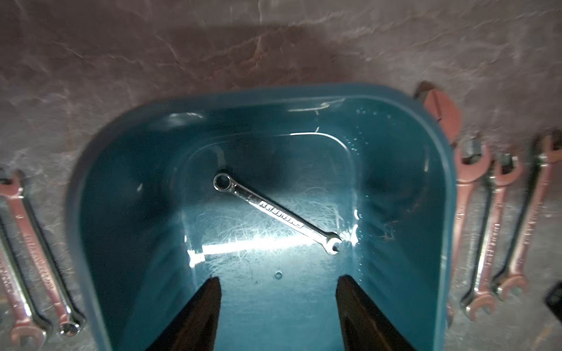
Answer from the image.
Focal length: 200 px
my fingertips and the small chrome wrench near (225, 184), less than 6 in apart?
yes

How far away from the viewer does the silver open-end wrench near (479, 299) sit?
7.7 in

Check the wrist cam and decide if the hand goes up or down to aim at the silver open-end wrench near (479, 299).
down

